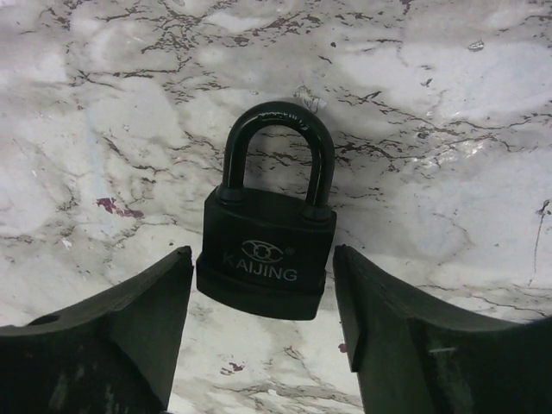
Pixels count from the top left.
Prompt: How far are the surface at (465, 185) and the surface at (358, 216) from each other? I need it in cm. A rough figure will do.
Response: 4

Prompt: Tell me how far it is between the surface at (185, 82) and the surface at (64, 112). I need it in cm. A rough figure will do.
Response: 6

Prompt: So how far is the surface at (494, 207) from the surface at (53, 172)? I need it in cm. A rough figure will do.
Response: 20

Prompt: depth from camera for the surface at (185, 82)
I need it in cm. A rough figure will do.
Response: 13

Prompt: What depth would a depth sensor at the camera report for the surface at (494, 207)? I need it in cm. A rough figure will do.
Response: 13

Prompt: how much further is the surface at (53, 172) than the surface at (383, 194) from the cam
I need it in cm. A rough figure will do.
Response: 3

Prompt: I'd like the distance from the camera to the surface at (64, 112). I need it in cm. A rough figure will do.
Response: 15

Prompt: How far away does the surface at (358, 216) sit from the point where this was shot? I need it in cm. A rough figure will do.
Response: 15

